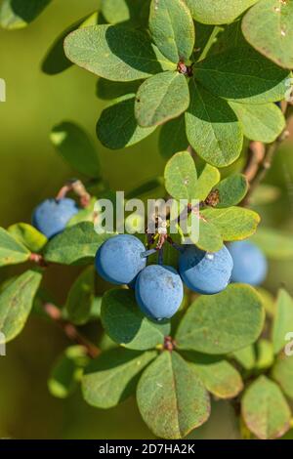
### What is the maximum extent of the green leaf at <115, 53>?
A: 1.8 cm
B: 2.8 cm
A

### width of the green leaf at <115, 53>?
0.8 cm.

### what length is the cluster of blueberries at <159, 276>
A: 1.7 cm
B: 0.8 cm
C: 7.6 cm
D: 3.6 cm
D

